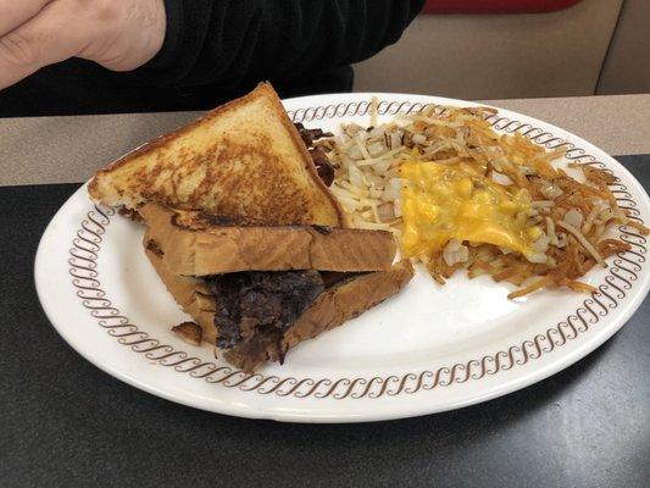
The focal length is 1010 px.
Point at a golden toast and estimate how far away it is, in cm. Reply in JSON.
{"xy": [226, 168], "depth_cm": 52.4}
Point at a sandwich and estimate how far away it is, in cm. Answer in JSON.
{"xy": [251, 229], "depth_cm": 43.4}
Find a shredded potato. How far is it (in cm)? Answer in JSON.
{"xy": [500, 162], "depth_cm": 55.3}
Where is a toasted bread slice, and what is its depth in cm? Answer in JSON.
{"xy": [305, 326], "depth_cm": 45.3}
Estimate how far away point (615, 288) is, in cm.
47.5
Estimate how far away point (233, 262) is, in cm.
42.7
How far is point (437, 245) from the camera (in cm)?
52.8
